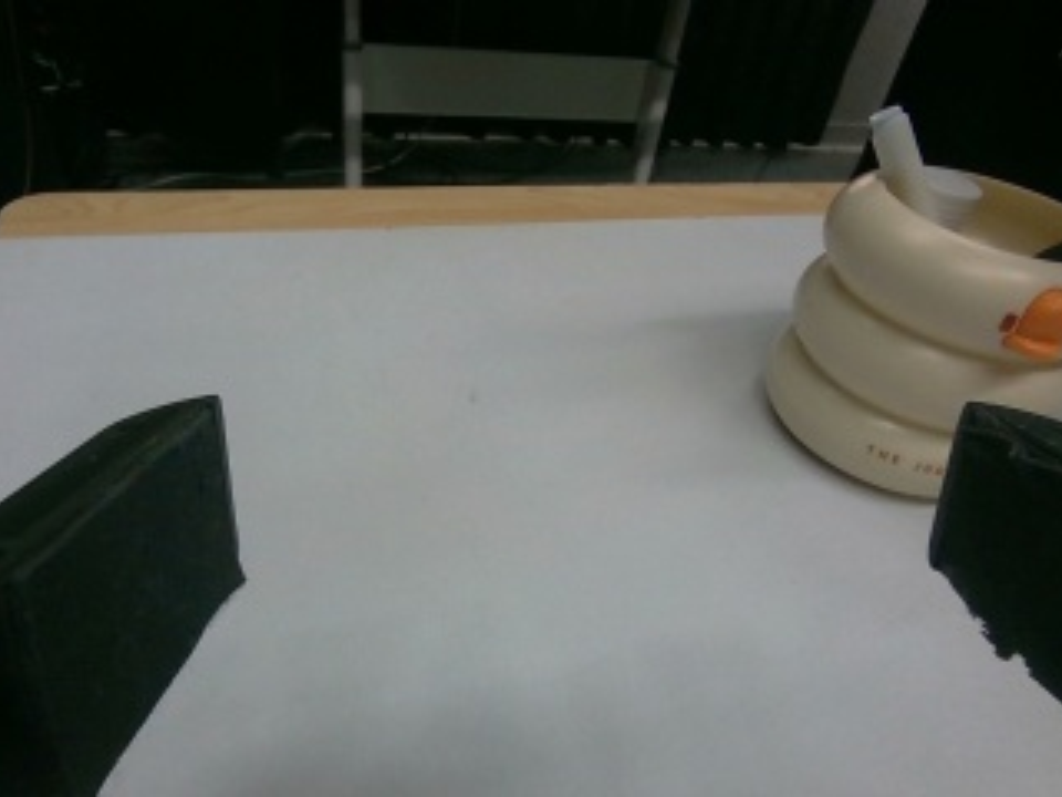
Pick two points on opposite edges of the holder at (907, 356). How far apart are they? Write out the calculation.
Real span ~ 12.8 cm
Opposite edges: (854, 476), (1018, 191)
Span in pixels = sqrt((1018 - 854)**2 + (476 - 191)**2) = 329 px
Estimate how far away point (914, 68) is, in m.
1.36
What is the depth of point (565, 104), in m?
1.75
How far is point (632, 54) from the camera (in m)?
1.93
